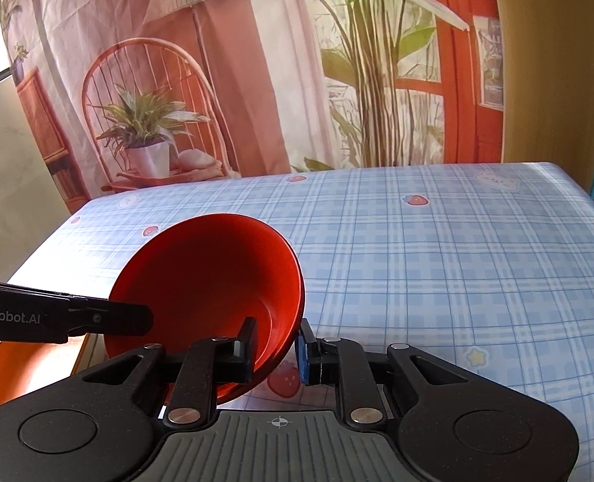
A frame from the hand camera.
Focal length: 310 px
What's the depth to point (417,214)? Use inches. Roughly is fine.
Approximately 13 inches.
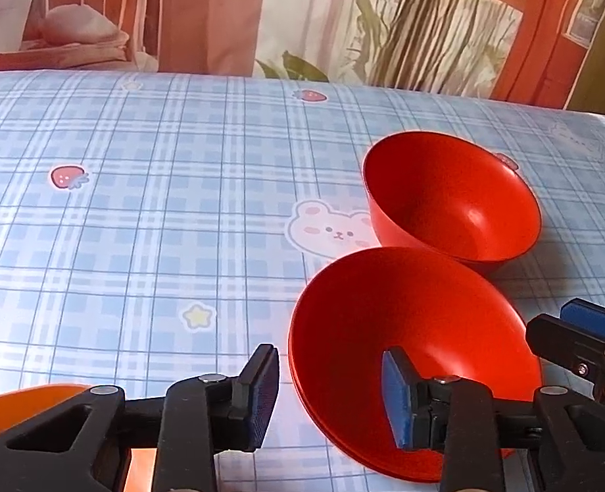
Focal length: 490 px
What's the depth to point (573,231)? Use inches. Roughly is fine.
Approximately 14 inches.
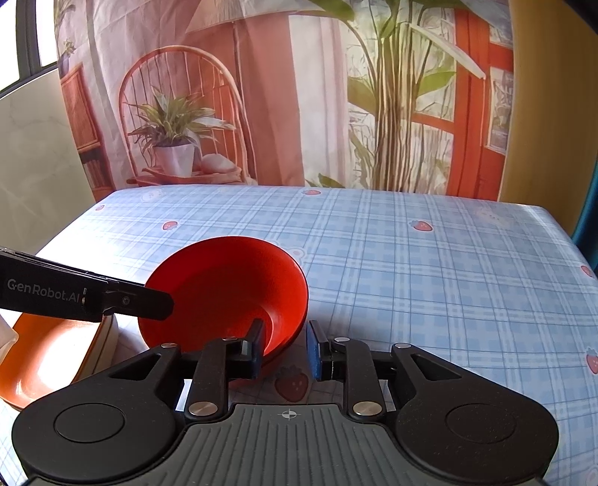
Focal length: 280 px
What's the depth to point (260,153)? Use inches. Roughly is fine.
Approximately 23 inches.
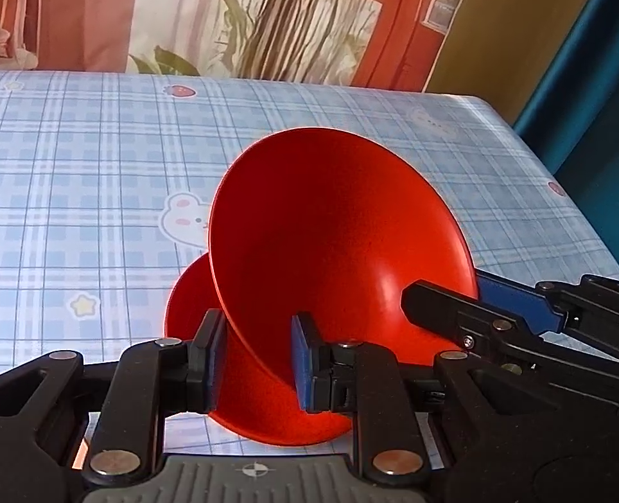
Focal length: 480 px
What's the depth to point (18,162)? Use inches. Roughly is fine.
Approximately 12 inches.
